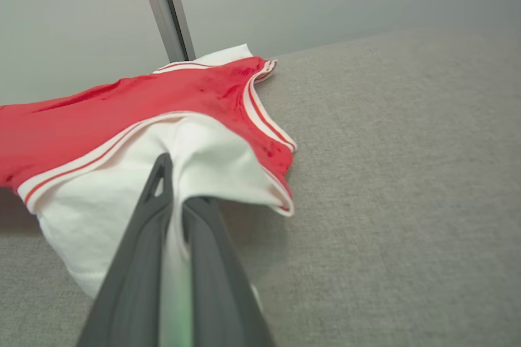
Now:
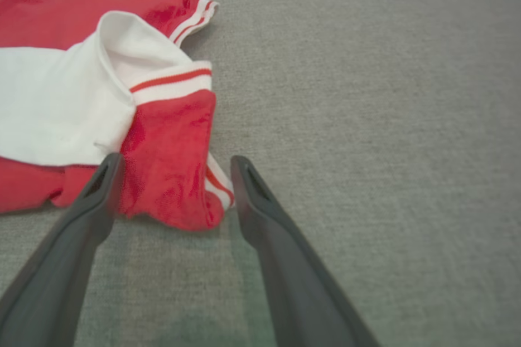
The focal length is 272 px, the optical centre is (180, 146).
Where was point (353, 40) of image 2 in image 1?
[422, 118]
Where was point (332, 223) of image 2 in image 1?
[437, 277]
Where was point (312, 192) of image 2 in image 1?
[414, 251]
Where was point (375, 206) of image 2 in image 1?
[472, 261]
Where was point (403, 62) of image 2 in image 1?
[472, 134]
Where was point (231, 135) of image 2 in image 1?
[331, 203]
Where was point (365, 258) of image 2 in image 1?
[472, 306]
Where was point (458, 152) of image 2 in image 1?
out of view
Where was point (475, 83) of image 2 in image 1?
out of view
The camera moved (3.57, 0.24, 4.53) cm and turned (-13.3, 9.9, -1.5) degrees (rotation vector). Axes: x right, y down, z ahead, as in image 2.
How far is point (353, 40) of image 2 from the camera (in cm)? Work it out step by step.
Match in image 1: (422, 118)
Lens distortion: too large to triangulate
Estimated depth ~ 16.7 cm
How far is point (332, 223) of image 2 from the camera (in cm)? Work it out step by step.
Match in image 1: (437, 277)
Lens distortion: too large to triangulate
Estimated depth ~ 10.6 cm
